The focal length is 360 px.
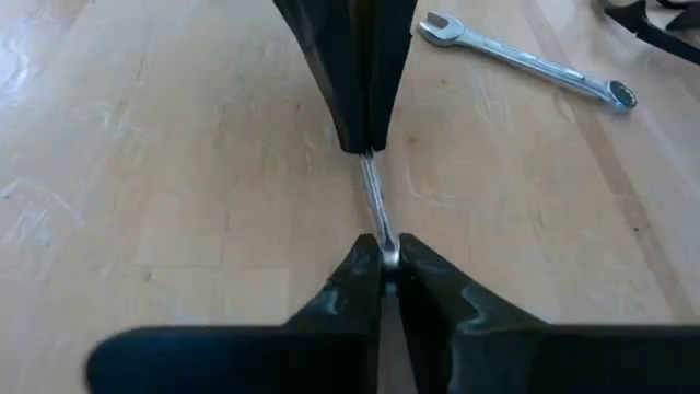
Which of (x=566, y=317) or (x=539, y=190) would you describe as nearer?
(x=566, y=317)

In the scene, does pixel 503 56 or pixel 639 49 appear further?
pixel 639 49

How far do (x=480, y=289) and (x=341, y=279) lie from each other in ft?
0.094

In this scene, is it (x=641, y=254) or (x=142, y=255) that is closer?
(x=142, y=255)

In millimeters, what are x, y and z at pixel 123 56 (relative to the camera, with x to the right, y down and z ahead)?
(-79, -49, 125)

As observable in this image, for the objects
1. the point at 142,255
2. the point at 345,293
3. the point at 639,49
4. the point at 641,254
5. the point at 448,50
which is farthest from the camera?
the point at 639,49

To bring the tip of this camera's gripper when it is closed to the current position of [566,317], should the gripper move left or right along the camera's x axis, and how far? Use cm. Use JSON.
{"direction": "right", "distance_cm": 5.7}

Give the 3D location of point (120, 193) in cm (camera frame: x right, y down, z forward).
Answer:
(-6.4, -0.1, 10.0)

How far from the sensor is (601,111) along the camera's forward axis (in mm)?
166

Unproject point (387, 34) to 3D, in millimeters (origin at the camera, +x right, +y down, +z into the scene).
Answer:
(12, -47, 103)

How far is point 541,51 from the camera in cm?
18.1

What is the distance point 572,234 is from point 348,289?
9.6 centimetres

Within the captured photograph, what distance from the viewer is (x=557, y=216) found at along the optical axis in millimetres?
129

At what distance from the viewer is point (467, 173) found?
0.130m

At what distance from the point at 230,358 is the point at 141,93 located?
0.113 metres

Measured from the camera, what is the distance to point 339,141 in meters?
0.120

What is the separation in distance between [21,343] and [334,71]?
0.332 feet

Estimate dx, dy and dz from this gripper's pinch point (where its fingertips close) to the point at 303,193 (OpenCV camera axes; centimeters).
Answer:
(-2.4, -1.9, 0.3)

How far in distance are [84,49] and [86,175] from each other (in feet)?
0.173

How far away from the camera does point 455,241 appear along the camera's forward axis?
115mm

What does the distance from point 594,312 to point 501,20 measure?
0.494 ft

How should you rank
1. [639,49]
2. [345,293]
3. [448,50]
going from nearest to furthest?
[345,293] < [448,50] < [639,49]

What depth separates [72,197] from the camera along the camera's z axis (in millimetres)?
97

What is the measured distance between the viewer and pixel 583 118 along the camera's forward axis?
0.161 metres

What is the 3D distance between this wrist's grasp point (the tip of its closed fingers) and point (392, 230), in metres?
0.009

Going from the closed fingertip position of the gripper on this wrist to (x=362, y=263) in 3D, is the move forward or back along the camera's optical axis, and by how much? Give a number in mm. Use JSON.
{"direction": "back", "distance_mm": 24}

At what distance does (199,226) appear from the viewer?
0.099m
